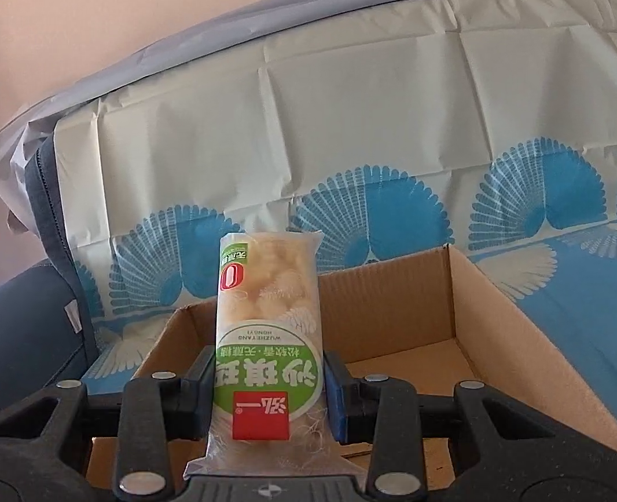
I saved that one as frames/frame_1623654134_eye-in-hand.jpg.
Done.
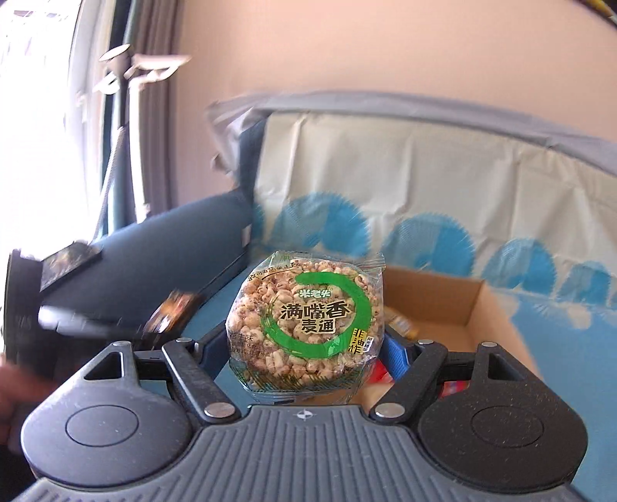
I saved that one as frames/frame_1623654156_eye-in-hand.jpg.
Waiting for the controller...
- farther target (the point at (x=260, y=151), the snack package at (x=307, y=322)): The point at (x=260, y=151)
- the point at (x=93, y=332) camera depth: 19.3 cm
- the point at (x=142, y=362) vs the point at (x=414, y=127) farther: The point at (x=414, y=127)
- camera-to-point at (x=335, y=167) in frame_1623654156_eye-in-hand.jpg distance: 73.5 cm
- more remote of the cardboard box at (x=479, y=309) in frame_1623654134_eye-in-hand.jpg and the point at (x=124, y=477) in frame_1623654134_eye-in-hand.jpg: The cardboard box at (x=479, y=309) in frame_1623654134_eye-in-hand.jpg
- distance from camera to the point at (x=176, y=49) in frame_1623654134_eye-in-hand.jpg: 65.5 cm
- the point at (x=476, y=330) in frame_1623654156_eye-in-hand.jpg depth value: 45.0 cm
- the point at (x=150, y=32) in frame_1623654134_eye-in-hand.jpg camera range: 76.2 cm
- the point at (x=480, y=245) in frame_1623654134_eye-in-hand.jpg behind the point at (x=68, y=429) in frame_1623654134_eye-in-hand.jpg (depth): 58.0 cm
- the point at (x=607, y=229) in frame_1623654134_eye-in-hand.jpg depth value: 58.6 cm
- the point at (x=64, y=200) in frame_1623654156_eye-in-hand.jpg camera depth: 83.0 cm
